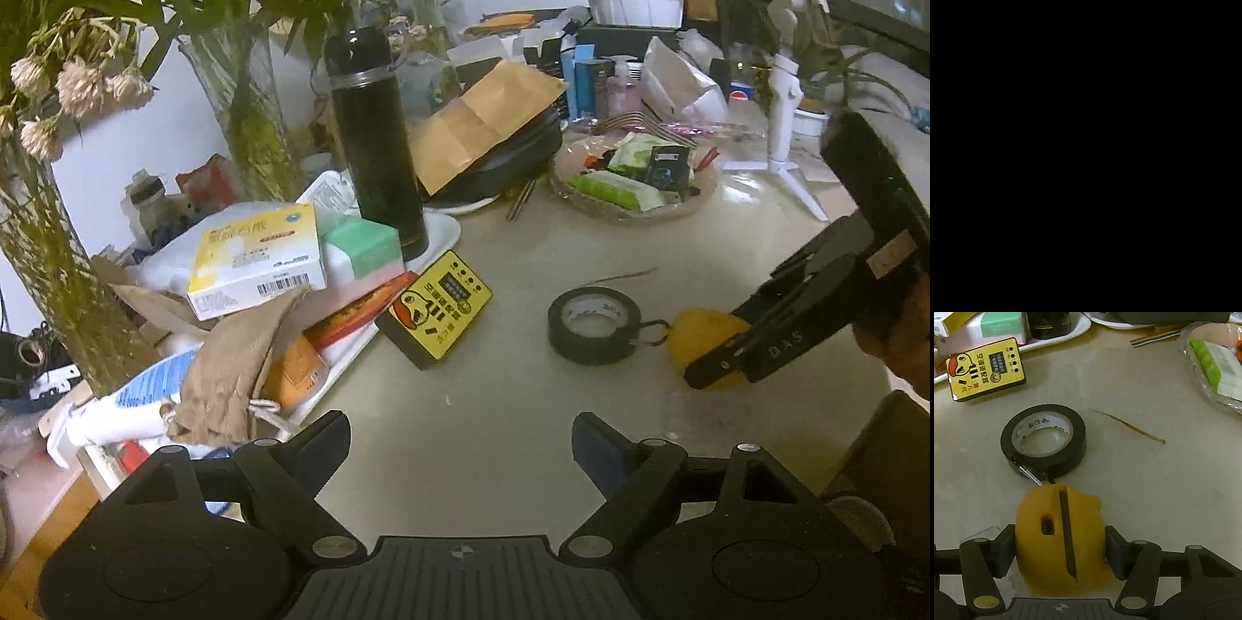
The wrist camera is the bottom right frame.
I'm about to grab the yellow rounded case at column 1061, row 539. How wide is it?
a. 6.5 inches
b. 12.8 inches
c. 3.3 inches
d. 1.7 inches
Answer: d
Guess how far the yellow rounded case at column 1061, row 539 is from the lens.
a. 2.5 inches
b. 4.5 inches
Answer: b
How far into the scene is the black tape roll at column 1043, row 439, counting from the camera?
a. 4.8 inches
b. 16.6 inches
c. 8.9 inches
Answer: c
